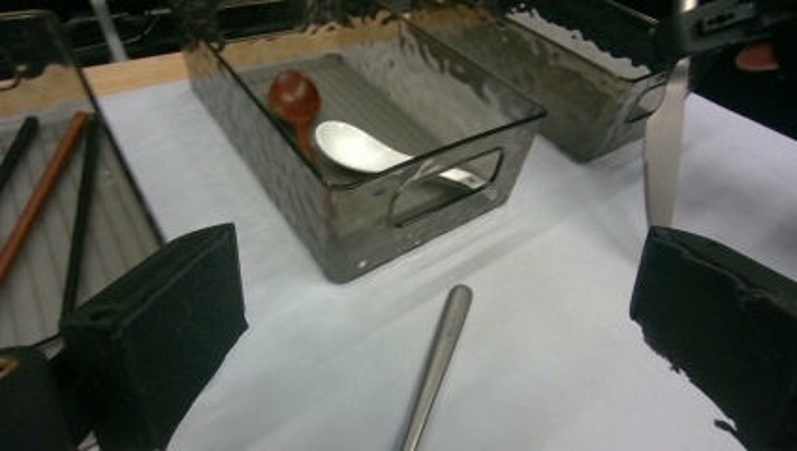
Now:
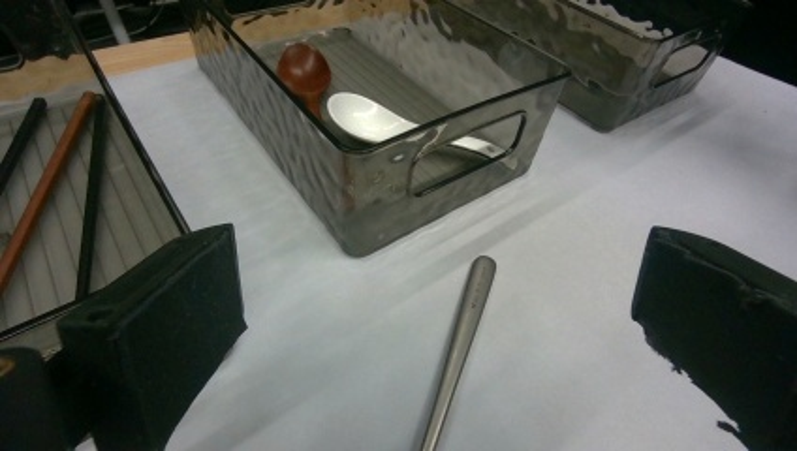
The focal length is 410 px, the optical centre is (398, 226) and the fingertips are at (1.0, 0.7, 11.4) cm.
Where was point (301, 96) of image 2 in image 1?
[291, 122]
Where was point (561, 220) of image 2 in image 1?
[537, 250]
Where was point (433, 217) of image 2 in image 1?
[413, 245]
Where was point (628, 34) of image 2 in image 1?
[605, 73]
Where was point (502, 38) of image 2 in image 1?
[485, 76]
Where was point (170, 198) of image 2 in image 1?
[156, 221]
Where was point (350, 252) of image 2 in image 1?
[332, 279]
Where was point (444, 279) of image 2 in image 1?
[423, 305]
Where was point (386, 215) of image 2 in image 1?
[367, 244]
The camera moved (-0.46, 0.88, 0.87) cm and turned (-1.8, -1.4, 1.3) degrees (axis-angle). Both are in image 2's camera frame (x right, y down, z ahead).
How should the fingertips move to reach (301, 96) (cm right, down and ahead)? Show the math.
Match in image 1: (291, 122)
Lens distortion: small
With the camera's turn undone = (291, 122) rotated by (1.8, 1.4, -1.3) degrees = (298, 111)
Parallax in y = 111 - 96 = 15 px
Pixels from centre = 111 - 226 = -115 px
Depth = (focal length · move down - pixels from centre · move ahead) / parallax = (410 · 0.88 - (-115) · 0.87) / 15 = (360.8 - (-100.05)) / 15 = 460.85 / 15 = 30.7 cm
Right of the camera = (x - centre x) · depth / focal length = (301 - 398) · 30.7 / 410 = -7.3 cm
Down from the camera = (y - centre y) · depth / focal length = (96 - 226) · 30.7 / 410 = -9.7 cm
From the fingertips = (right, down, depth) - fingertips = (-7.3, -9.7, 30.7) - (1.0, 0.7, 11.4) = (-8.3, -10.4, 19.3) cm
Between the fingers? no
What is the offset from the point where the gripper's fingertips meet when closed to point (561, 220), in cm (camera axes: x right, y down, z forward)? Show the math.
Match in image 1: (537, 250)
Lens distortion: small
With the camera's turn undone = (537, 250) rotated by (1.8, 1.4, -1.3) degrees = (548, 234)
Parallax in y = 234 - 220 = 14 px
Pixels from centre = 234 - 226 = 8 px
Depth = (focal length · move down - pixels from centre · move ahead) / parallax = (410 · 0.88 - 8 · 0.87) / 14 = (360.8 - 6.96) / 14 = 353.84 / 14 = 25.3 cm
Right of the camera = (x - centre x) · depth / focal length = (561 - 398) · 25.3 / 410 = 10.1 cm
Down from the camera = (y - centre y) · depth / focal length = (220 - 226) · 25.3 / 410 = -0.4 cm
From the fingertips = (right, down, depth) - fingertips = (10.1, -0.4, 25.3) - (1.0, 0.7, 11.4) = (9.1, -1.1, 13.9) cm
Between the fingers? no
